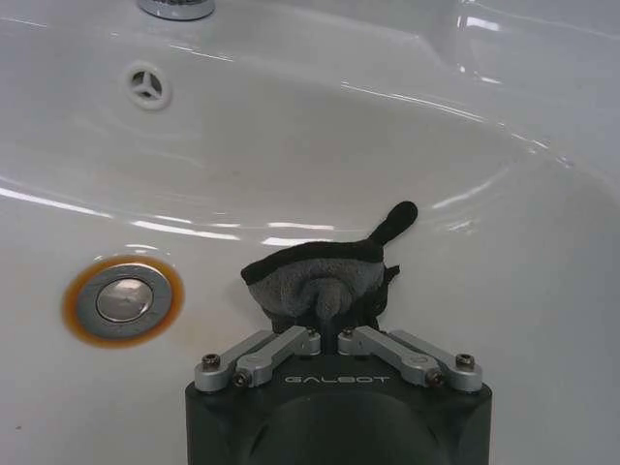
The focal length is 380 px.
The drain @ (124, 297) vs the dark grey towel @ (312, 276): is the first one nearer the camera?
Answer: no
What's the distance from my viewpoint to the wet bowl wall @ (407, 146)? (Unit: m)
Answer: approx. 0.242 metres
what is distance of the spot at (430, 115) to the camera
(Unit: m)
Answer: approx. 0.234 metres
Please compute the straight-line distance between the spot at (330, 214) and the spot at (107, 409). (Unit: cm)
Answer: approx. 18.3 centimetres
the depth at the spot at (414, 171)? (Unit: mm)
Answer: approx. 250 millimetres
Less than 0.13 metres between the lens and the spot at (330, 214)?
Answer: no
